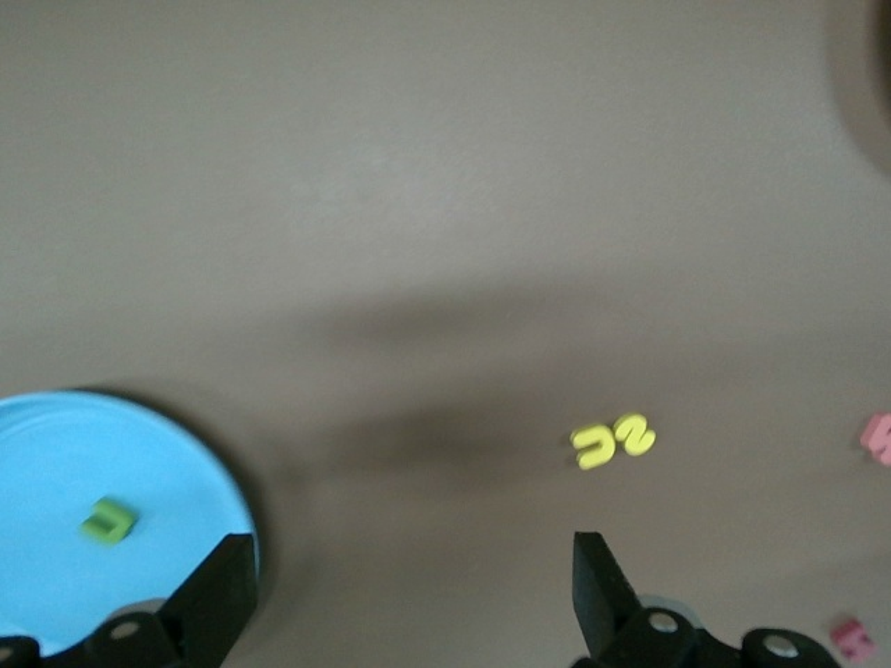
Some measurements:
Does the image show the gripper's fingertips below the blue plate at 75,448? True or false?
True.
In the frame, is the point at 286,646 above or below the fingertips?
Below.
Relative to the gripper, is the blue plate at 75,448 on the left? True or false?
True.
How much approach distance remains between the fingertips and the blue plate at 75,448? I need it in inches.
5.5 inches.
